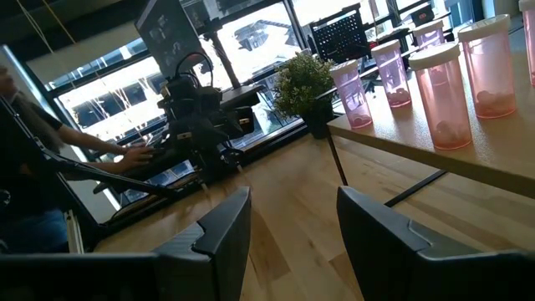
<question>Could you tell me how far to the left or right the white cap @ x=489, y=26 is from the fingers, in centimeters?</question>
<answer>Right by 11.9 centimeters.</answer>
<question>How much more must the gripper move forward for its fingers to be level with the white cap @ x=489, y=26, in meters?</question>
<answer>Approx. 0.081 meters.</answer>
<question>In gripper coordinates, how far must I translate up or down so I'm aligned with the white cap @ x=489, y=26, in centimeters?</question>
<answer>Up by 6.9 centimeters.</answer>
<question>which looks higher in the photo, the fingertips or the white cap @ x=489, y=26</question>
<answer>The white cap @ x=489, y=26.</answer>
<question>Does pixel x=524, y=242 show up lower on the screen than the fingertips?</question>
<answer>Yes.</answer>
